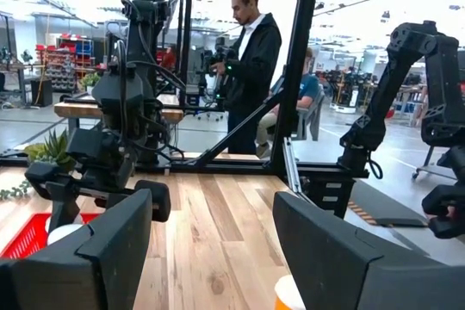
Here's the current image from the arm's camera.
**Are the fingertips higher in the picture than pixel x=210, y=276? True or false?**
True.

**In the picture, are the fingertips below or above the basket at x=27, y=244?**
Above.

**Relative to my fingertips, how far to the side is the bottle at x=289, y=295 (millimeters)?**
87 right

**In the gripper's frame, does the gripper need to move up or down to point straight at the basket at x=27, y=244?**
down

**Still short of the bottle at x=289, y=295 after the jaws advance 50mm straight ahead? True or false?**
True.

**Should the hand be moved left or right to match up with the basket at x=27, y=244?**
left

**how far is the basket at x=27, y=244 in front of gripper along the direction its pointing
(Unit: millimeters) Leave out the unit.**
204

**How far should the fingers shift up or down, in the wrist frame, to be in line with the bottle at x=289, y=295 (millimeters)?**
168 down

